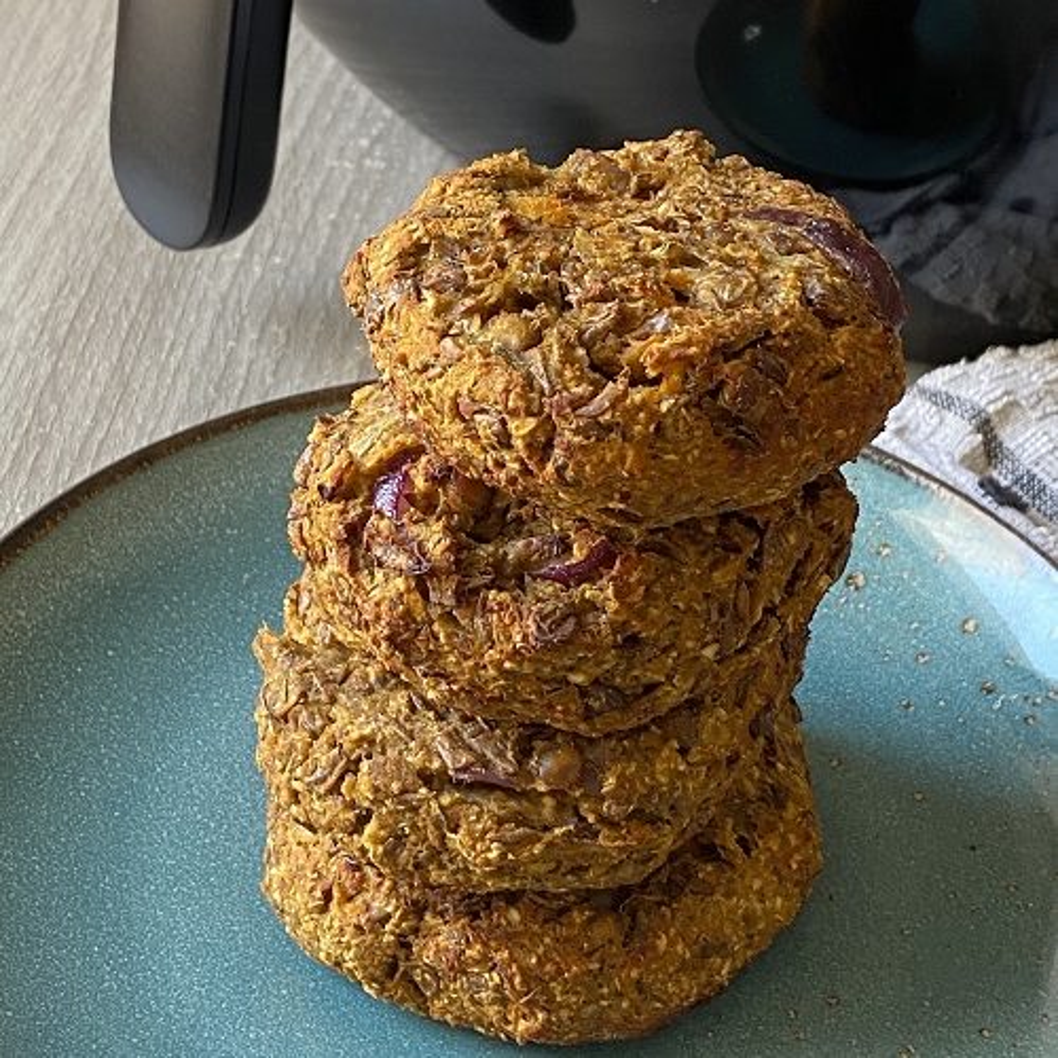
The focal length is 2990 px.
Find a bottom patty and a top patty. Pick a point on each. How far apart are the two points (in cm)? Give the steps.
Bottom patty: at (566, 932), depth ≈ 44.5 cm
Top patty: at (631, 331), depth ≈ 39.3 cm
Difference in the image plane ≈ 8.6 cm
Depth difference = 44.5 - 39.3 = 5.2 cm
Distance = √(difference in the image plane² + depth difference²) = √(8.6² + 5.2²) = 10.0 cm
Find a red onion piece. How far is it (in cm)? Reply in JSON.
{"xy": [847, 257], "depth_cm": 41.1}
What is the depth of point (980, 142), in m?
0.558
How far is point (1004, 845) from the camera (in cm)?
48.7
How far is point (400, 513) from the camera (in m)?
0.411
